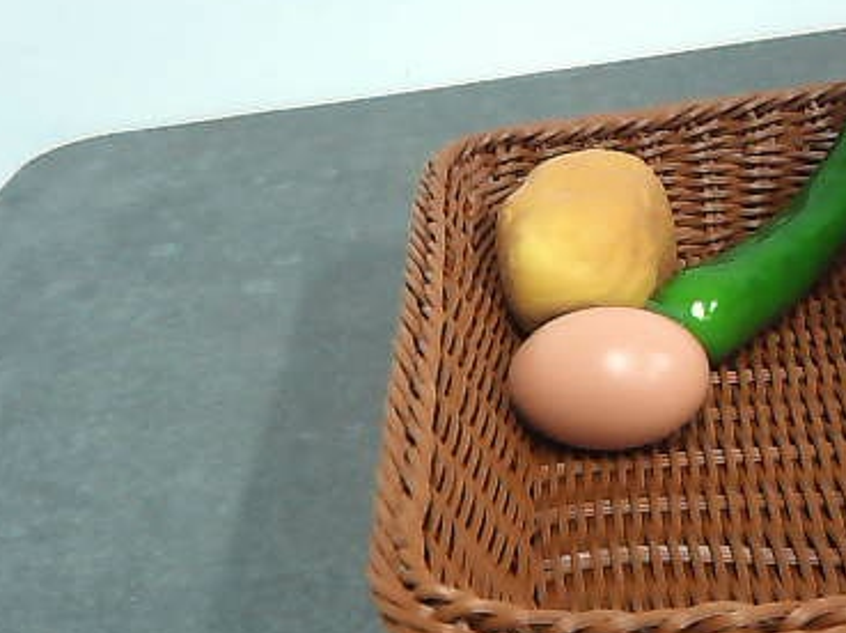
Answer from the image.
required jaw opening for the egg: 5.9 cm
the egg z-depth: 30.3 cm
